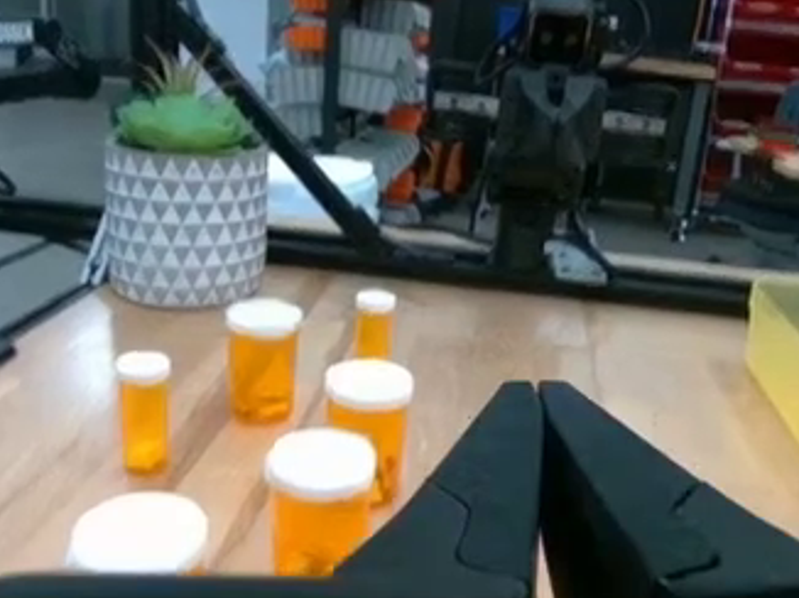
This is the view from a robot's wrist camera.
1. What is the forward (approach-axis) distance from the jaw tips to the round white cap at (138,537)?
0.126 m ahead.
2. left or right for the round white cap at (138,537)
Left, as far as I can tell.
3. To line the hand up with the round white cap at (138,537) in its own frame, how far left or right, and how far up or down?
Move 0.119 m to the left and 0.124 m down.
